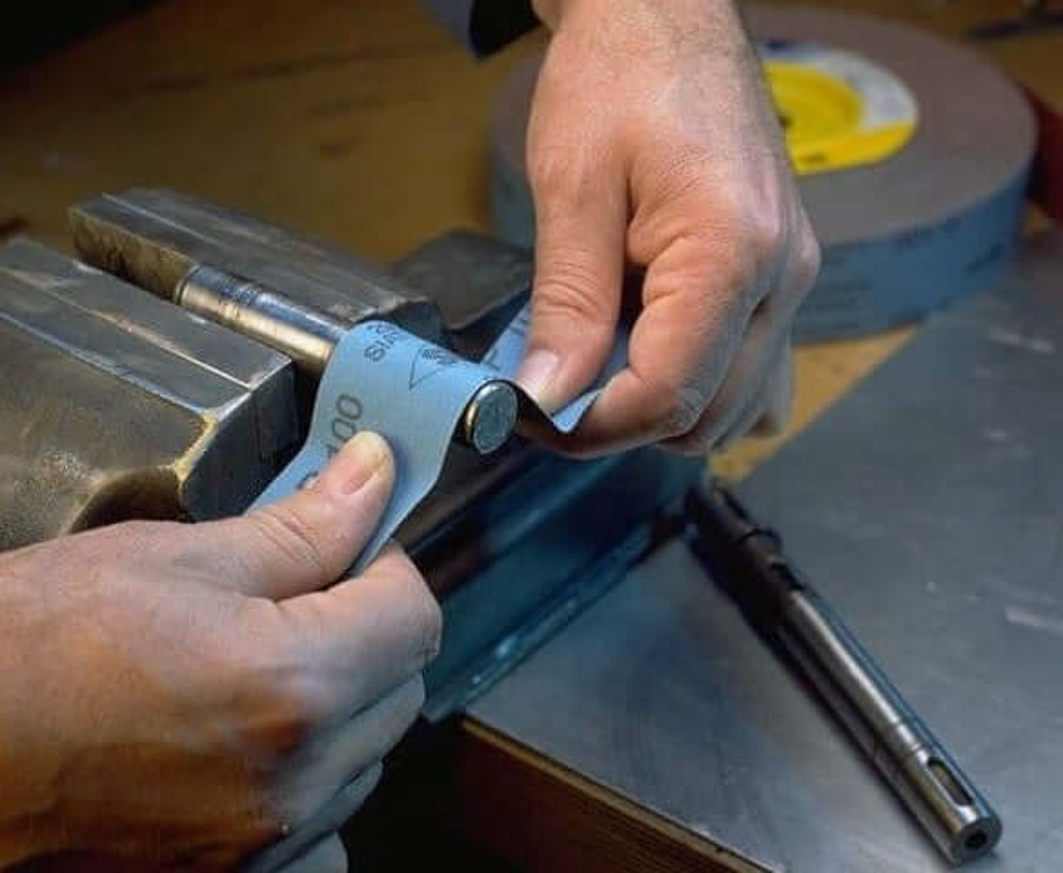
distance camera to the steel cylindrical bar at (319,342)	26.4 inches
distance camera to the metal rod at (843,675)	29.2 inches
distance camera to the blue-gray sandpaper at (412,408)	25.7 inches
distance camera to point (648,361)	28.2 inches
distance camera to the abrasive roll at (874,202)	37.4 inches
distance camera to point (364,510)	25.2 inches
